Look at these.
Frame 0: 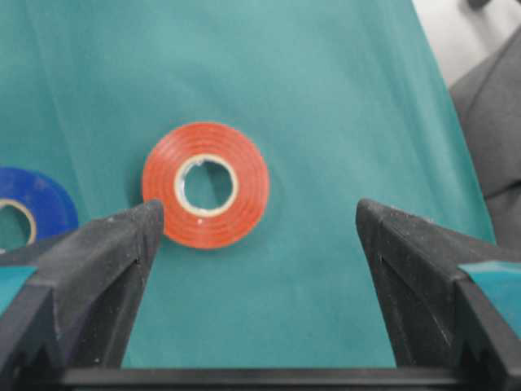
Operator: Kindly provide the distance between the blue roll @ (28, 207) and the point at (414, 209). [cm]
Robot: Close to 23.9 cm.
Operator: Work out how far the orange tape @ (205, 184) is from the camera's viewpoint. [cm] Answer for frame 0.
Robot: It's 32.6 cm away.
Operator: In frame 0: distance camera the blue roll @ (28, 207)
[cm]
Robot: The depth is 30.9 cm.
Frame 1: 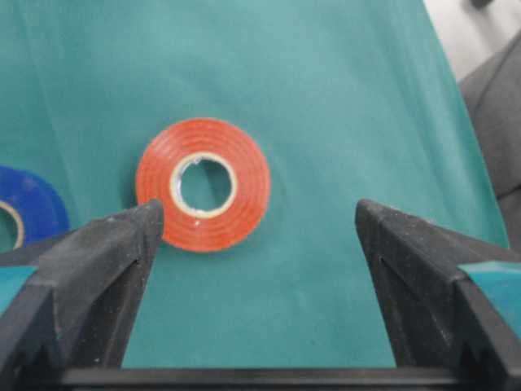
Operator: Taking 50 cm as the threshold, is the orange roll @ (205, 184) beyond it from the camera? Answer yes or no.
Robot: No
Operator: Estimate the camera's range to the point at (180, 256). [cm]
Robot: Estimated at 31.2 cm.
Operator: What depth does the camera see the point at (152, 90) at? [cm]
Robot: Around 31.4 cm.
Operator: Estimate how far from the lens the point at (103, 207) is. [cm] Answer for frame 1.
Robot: Depth: 31.2 cm.
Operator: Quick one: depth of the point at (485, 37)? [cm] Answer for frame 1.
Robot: I'd estimate 105.2 cm.
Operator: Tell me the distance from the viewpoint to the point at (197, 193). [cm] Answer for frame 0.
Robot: It's roughly 32.6 cm from the lens.
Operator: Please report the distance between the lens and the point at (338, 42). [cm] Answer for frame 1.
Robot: Depth: 31.7 cm.
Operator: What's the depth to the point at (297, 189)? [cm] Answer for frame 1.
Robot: 31.4 cm from the camera.
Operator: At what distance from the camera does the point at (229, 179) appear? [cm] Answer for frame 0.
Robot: Around 32.5 cm.
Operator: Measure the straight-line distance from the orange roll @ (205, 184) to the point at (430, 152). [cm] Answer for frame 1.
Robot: Looks like 13.9 cm.
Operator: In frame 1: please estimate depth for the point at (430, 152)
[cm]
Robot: Around 31.6 cm.
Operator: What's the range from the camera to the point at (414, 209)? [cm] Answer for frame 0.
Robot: It's roughly 33.2 cm from the lens.
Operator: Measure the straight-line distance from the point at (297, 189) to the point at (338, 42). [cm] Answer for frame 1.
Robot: Roughly 9.3 cm in a straight line.
